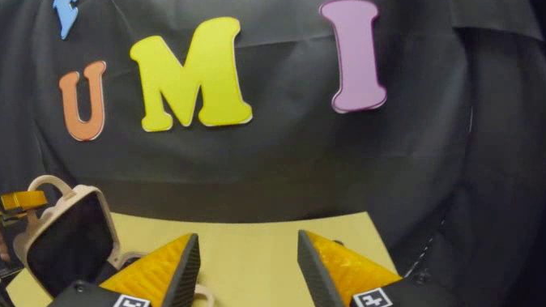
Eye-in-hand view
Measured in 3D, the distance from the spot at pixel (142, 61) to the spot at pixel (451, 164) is 104.7 centimetres.
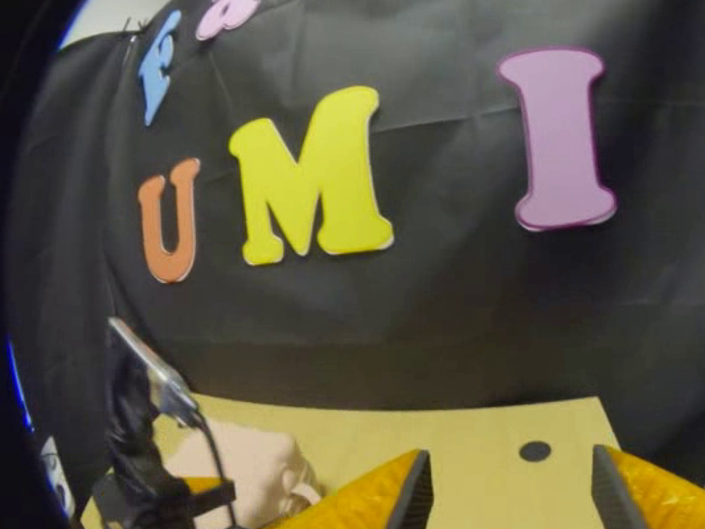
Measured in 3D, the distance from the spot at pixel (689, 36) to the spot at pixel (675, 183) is 33.1 centimetres.
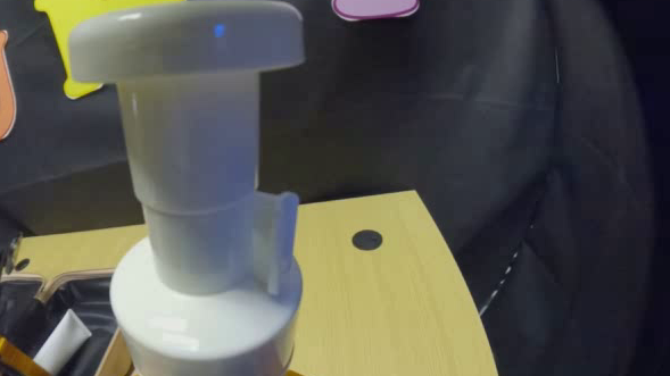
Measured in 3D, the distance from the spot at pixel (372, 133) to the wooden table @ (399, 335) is 44.4 centimetres.
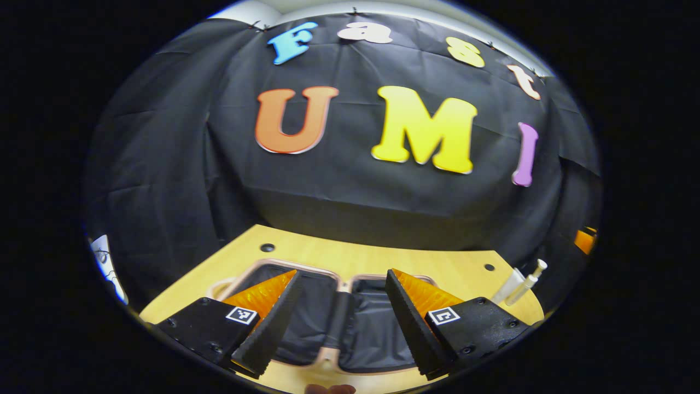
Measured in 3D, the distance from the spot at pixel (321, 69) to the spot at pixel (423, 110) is 37.5 centimetres.
